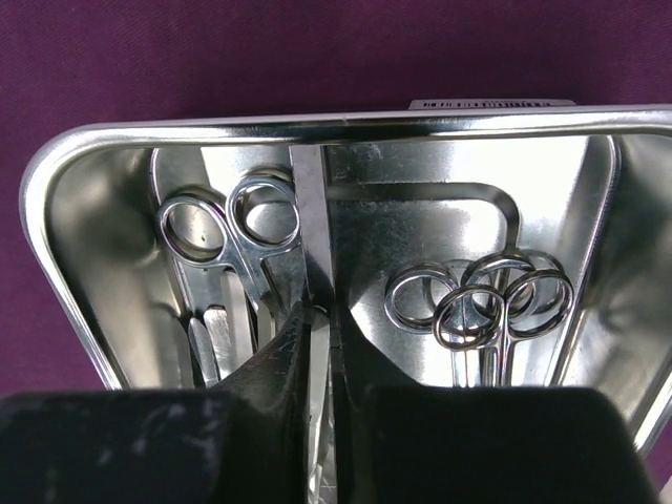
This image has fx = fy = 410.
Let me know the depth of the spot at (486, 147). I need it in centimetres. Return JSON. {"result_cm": 11.9}
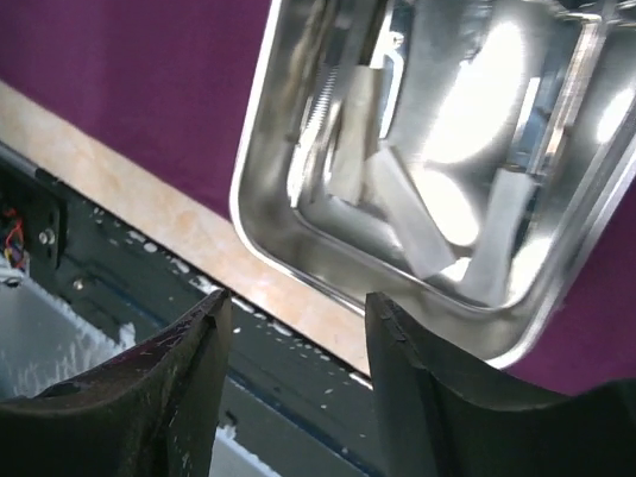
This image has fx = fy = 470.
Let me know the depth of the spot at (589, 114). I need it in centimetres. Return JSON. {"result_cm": 19.2}
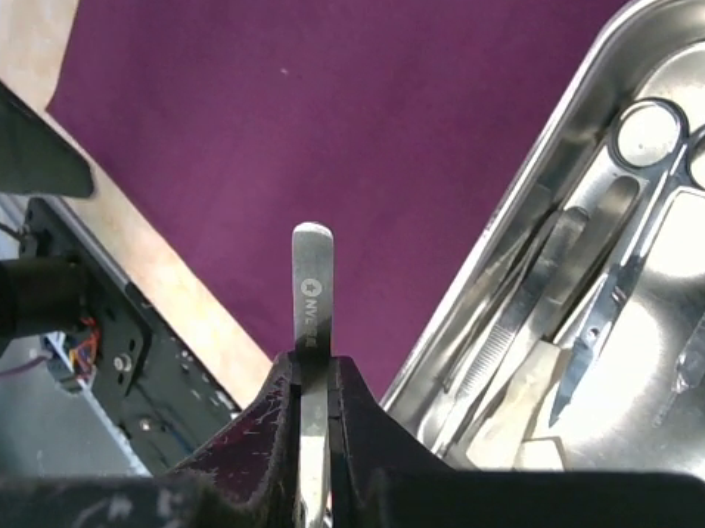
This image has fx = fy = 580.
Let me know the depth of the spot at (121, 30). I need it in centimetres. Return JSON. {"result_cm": 41.1}
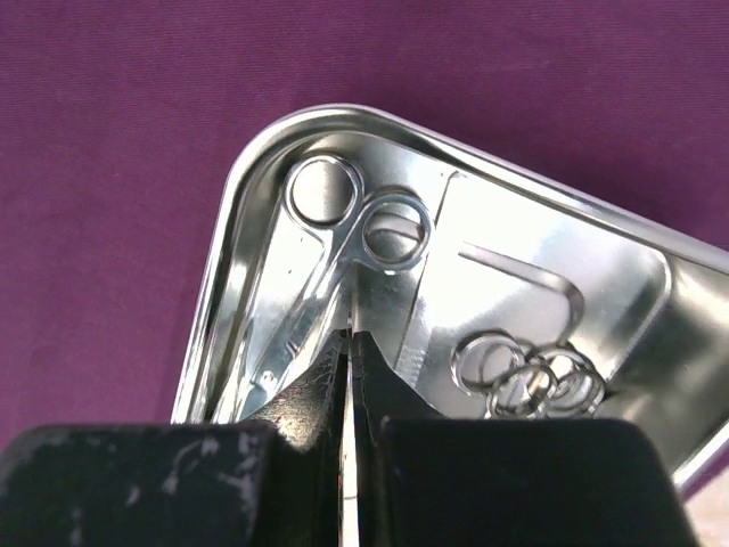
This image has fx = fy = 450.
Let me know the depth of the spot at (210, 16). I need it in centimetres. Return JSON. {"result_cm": 12.8}
